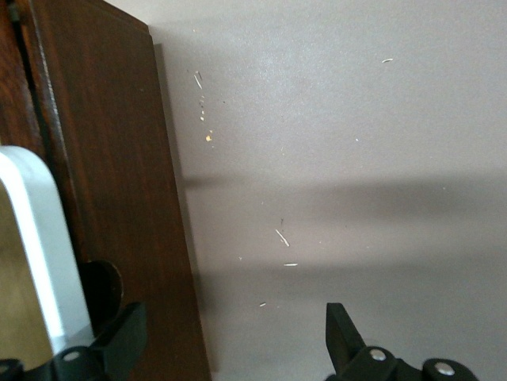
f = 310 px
Which horizontal and vertical shift centers the end effector on the handle located at x=40, y=239 in cm? A rough figure will do. Answer in JSON. Use signs: + is right and down.
Answer:
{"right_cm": -7, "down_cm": -5}
Need depth of the handle located at x=40, y=239 from the camera. Use cm. A rough figure will do. Answer in JSON.
Answer:
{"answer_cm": 11}
